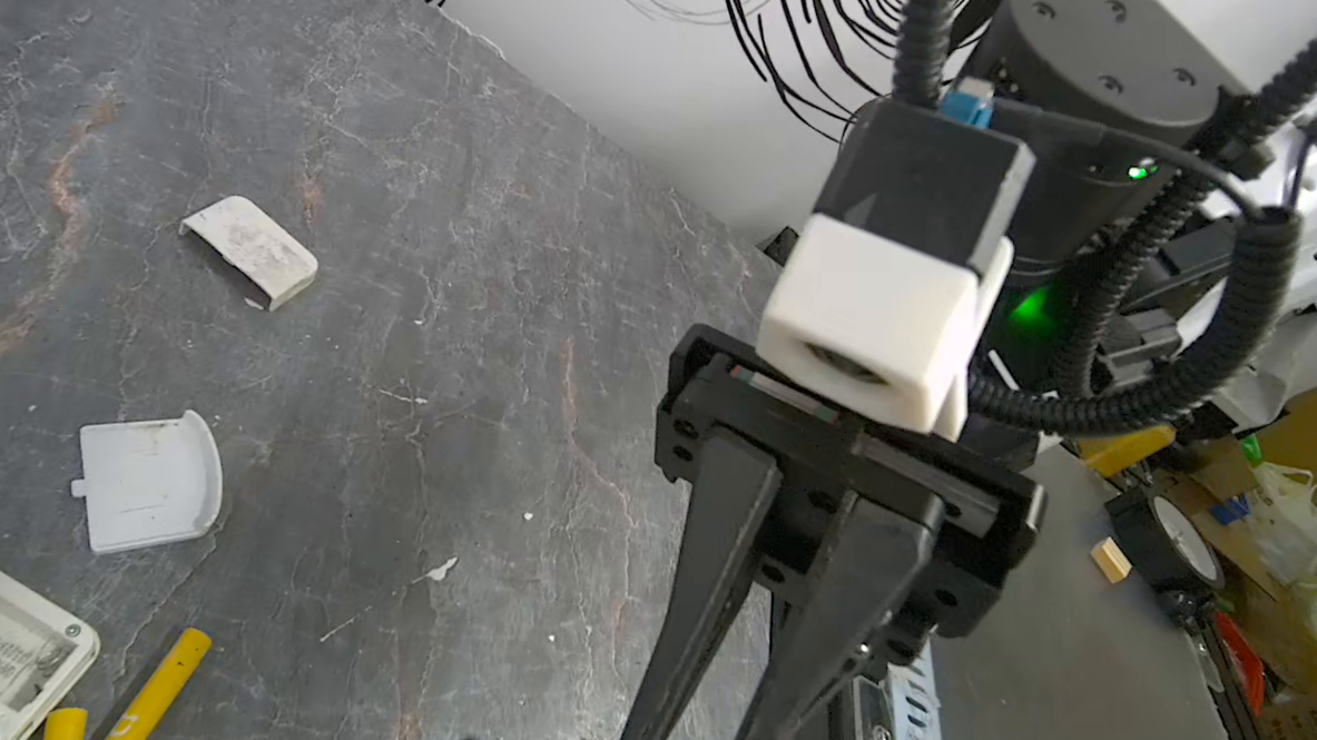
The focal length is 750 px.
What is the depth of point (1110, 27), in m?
0.193
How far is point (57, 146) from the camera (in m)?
0.347
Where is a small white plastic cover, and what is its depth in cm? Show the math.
Position in the image: (148, 484)
Edge pixels: (137, 422), (157, 543)
Apparent span = sqrt((157 - 137)^2 + (543 - 422)^2) = 123 px
Actual span: about 4.7 cm
Depth = focal length * actual span / apparent span = 750 * 4.7 / 123 = 28.7 cm
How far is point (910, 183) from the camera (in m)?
0.125
